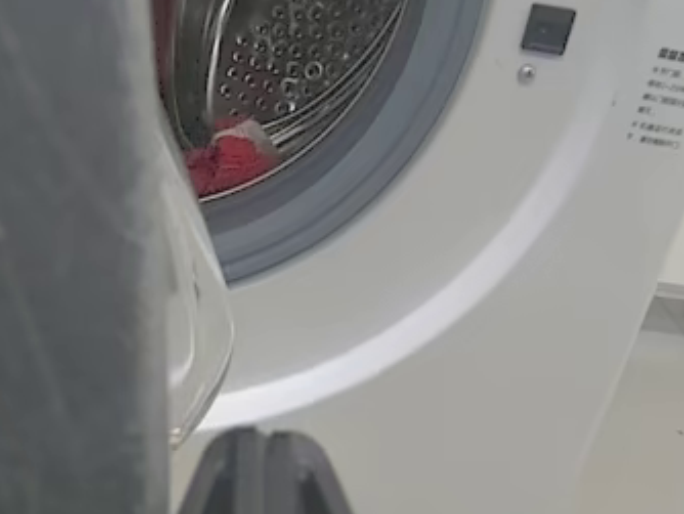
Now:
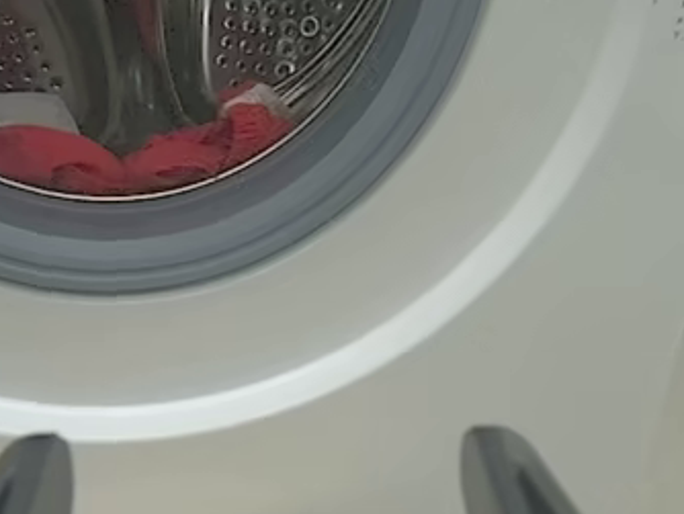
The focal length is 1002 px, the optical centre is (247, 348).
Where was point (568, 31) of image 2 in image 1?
[533, 118]
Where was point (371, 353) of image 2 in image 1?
[315, 385]
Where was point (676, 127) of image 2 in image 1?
[621, 220]
